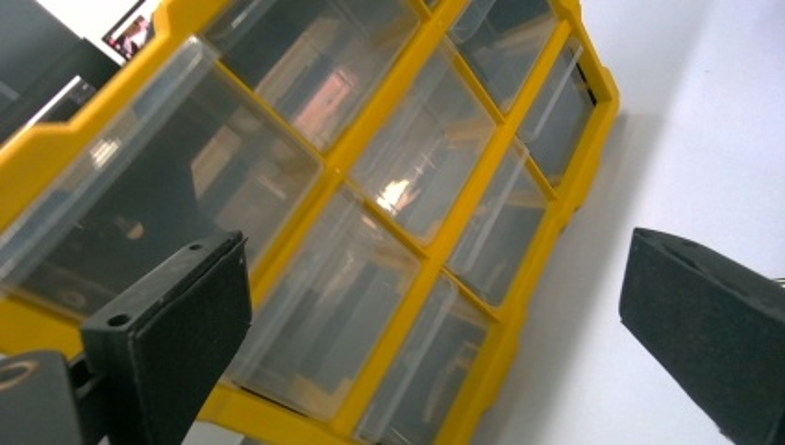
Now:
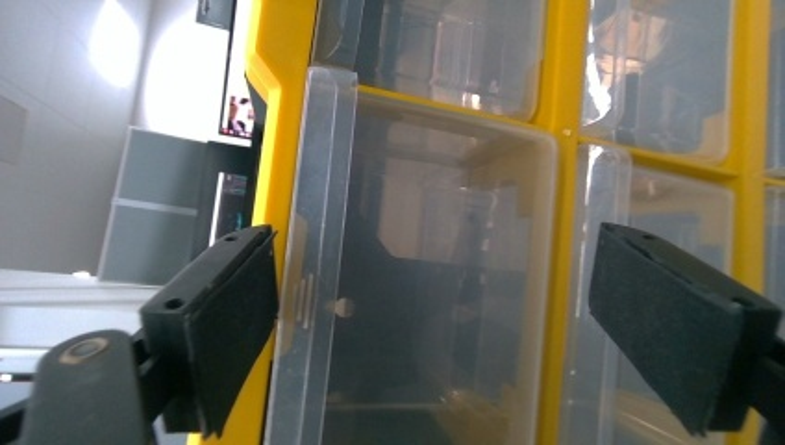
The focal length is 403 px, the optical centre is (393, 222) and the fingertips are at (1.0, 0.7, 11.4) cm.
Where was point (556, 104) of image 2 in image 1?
[340, 152]
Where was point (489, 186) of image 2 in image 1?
[278, 187]
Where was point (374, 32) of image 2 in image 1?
[256, 41]
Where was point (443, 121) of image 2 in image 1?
[277, 130]
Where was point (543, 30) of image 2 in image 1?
[359, 110]
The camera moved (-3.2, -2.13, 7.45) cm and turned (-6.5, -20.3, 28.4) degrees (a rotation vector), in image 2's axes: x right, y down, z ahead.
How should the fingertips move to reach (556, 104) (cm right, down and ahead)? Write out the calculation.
Same point in image 1: (340, 152)
Lens distortion: small
Without the rotation = (340, 152) rotated by (6.5, 20.3, -28.4) degrees = (440, 104)
Shift in x = 440 - 556 = -116 px
Pixels from centre = 440 - 393 = 47 px
Depth = (focal length · move right - pixels from centre · move ahead) / shift = (403 · (-3.2) - 47 · 7.45) / (-116) = (-1289.6 - 350.15) / (-116) = -1639.75 / (-116) = 14.1 cm
Right of the camera = (x - centre x) · depth / focal length = (556 - 393) · 14.1 / 403 = 5.7 cm
Down from the camera = (y - centre y) · depth / focal length = (104 - 222) · 14.1 / 403 = -4.1 cm
Offset = (right, down, depth) - fingertips = (5.7, -4.1, 14.1) - (1.0, 0.7, 11.4) = (4.7, -4.8, 2.7) cm
Would the fingertips close on that exact spot? no
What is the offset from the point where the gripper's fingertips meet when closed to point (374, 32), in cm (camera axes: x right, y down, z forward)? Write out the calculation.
Same point in image 1: (256, 41)
Lens distortion: small
Without the rotation = (256, 41) rotated by (6.5, 20.3, -28.4) degrees = (319, 55)
Shift in x = 319 - 374 = -55 px
Pixels from centre = 319 - 393 = -74 px
Depth = (focal length · move right - pixels from centre · move ahead) / shift = (403 · (-3.2) - (-74) · 7.45) / (-55) = (-1289.6 - (-551.3)) / (-55) = -738.3 / (-55) = 13.4 cm
Right of the camera = (x - centre x) · depth / focal length = (374 - 393) · 13.4 / 403 = -0.6 cm
Down from the camera = (y - centre y) · depth / focal length = (32 - 222) · 13.4 / 403 = -6.3 cm
Offset = (right, down, depth) - fingertips = (-0.6, -6.3, 13.4) - (1.0, 0.7, 11.4) = (-1.6, -7.0, 2.0) cm
Would the fingertips close on that exact spot? no
